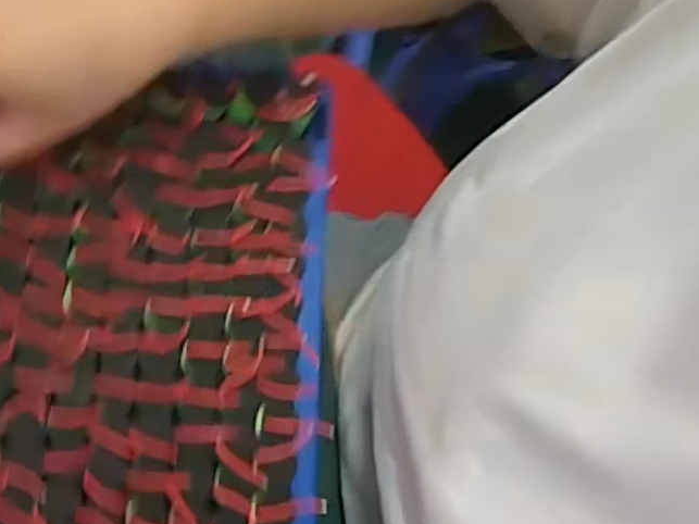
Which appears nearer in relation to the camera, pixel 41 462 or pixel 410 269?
pixel 41 462

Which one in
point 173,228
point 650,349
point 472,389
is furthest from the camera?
point 173,228

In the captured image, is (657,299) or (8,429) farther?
(8,429)

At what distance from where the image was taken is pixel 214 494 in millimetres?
310

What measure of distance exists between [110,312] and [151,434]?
0.181 feet

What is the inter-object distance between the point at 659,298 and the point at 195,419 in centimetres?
17.1

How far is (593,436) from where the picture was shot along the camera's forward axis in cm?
25.6

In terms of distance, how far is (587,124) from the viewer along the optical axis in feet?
1.006

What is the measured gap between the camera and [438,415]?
290mm

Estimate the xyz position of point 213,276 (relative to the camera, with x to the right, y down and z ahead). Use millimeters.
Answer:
(-60, 6, 341)

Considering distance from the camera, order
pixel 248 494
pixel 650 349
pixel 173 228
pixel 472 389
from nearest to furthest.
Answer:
pixel 650 349
pixel 472 389
pixel 248 494
pixel 173 228

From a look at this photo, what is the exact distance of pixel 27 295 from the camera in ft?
1.015

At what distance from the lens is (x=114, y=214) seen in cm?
34.1

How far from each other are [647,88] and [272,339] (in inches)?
6.29

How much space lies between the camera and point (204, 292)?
336 mm

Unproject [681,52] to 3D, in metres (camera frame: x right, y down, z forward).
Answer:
(0.096, -0.062, 0.281)

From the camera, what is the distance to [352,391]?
1.337 feet

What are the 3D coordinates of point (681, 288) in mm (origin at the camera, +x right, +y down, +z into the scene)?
(89, 9, 250)

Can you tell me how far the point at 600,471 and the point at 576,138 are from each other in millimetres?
119

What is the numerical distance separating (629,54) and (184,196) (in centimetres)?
17.4

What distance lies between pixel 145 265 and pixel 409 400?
123 millimetres

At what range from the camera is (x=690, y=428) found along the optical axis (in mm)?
243

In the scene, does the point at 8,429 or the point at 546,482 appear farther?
the point at 8,429
